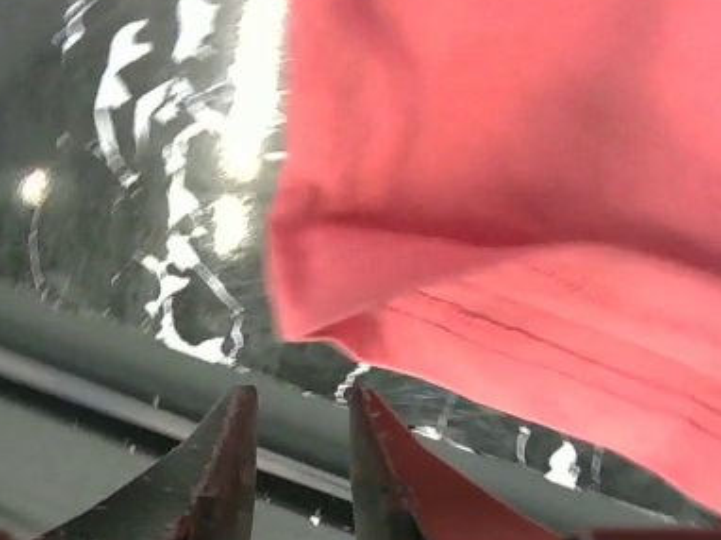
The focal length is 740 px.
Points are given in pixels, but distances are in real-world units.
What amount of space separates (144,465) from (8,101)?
0.378 ft

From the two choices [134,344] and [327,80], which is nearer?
[327,80]

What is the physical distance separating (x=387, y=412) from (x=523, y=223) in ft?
0.193

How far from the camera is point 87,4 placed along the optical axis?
173mm

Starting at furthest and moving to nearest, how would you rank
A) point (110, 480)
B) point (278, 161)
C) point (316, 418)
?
point (110, 480)
point (316, 418)
point (278, 161)

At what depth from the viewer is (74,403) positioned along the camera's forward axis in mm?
226

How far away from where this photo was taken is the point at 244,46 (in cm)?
16.9

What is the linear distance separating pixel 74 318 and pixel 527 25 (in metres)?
0.146

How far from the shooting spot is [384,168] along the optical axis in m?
0.166

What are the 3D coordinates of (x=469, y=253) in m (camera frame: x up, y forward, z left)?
(0.003, 0.167, -0.024)

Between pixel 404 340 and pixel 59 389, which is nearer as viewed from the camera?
pixel 404 340

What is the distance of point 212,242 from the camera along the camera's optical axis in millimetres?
191

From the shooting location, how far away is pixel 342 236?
0.554ft

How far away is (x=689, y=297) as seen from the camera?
167 millimetres

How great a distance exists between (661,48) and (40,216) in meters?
0.158

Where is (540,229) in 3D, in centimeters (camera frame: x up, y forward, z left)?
(0.9, 16.6, -3.9)

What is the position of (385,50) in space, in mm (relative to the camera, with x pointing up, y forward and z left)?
(45, 157, -5)

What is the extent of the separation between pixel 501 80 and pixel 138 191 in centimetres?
9.4

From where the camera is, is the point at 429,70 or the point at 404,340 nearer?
the point at 429,70

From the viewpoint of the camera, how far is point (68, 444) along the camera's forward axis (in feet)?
0.762

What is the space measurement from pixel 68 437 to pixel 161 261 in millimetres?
77

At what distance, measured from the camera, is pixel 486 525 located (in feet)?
0.264

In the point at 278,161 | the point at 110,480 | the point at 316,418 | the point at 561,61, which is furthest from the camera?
the point at 110,480
